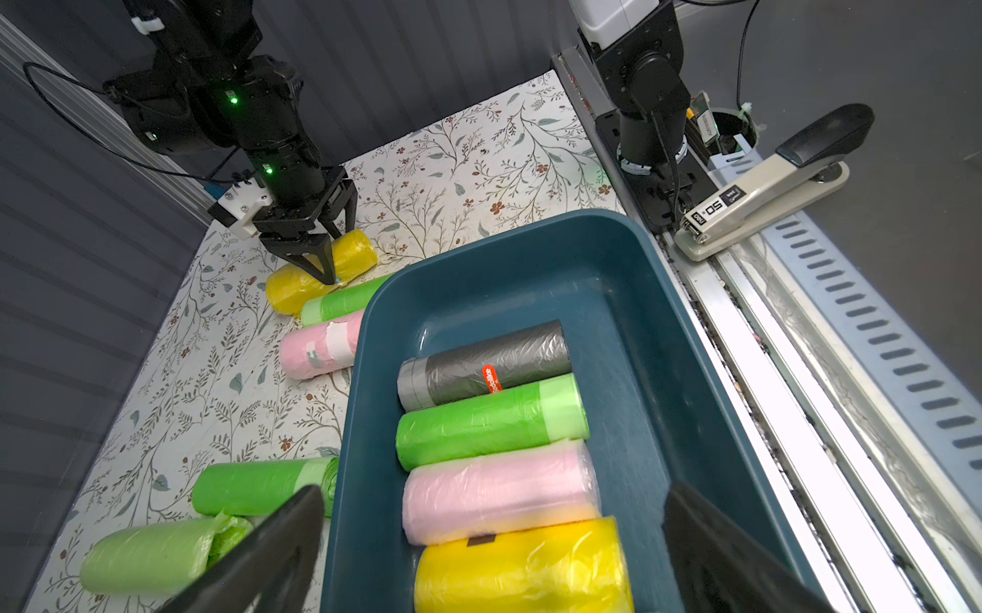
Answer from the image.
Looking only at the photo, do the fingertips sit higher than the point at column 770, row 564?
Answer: Yes
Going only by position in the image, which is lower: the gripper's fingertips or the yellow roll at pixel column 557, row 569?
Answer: The yellow roll at pixel column 557, row 569
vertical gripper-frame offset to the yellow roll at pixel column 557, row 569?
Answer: 0.120 m down
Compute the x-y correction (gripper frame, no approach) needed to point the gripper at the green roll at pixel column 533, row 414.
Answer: 0.030 m right, 0.086 m down
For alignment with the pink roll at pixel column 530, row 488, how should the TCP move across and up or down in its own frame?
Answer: 0.024 m right, 0.101 m down
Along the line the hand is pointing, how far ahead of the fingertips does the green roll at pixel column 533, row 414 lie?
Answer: Approximately 0.122 m
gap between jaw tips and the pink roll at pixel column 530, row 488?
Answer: Approximately 0.130 m
